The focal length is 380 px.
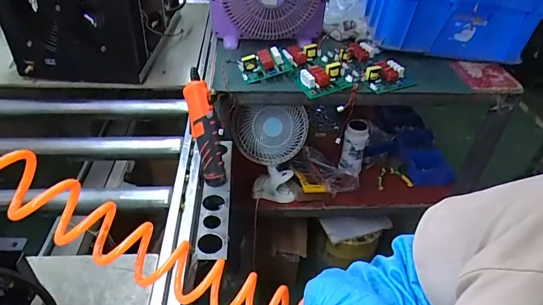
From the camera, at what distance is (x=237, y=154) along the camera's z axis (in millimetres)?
1058

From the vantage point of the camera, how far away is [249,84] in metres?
0.867

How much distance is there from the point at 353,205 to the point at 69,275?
2.663ft

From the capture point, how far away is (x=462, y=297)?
0.240 m

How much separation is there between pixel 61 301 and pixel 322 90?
0.624m

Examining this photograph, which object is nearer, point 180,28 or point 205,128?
point 205,128

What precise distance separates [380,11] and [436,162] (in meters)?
0.527

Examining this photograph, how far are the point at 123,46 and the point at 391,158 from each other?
0.898 meters

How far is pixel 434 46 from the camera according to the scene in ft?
3.277

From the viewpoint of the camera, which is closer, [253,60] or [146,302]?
[146,302]

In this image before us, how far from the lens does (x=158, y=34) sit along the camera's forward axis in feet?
3.224

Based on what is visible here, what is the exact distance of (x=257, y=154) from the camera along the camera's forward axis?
104.3 cm

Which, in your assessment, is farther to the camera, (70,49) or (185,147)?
(70,49)

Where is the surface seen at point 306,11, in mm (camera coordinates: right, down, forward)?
(89, -355, 949)

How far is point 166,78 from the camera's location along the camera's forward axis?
0.945 meters

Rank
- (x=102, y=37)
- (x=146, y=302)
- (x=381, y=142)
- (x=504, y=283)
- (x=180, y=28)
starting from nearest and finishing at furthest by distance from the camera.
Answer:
(x=504, y=283) < (x=146, y=302) < (x=102, y=37) < (x=180, y=28) < (x=381, y=142)

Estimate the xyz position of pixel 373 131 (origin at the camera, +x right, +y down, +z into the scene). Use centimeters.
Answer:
(36.2, -7.4, 134.5)

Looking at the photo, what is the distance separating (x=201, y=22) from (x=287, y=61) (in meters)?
0.365

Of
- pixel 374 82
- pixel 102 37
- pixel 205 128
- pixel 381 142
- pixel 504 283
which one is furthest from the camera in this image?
pixel 381 142

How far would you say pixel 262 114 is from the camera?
981mm

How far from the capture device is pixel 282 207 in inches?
44.81

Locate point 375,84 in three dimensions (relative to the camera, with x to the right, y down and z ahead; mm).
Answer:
(244, -160, 888)

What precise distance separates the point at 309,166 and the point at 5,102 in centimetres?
77.6
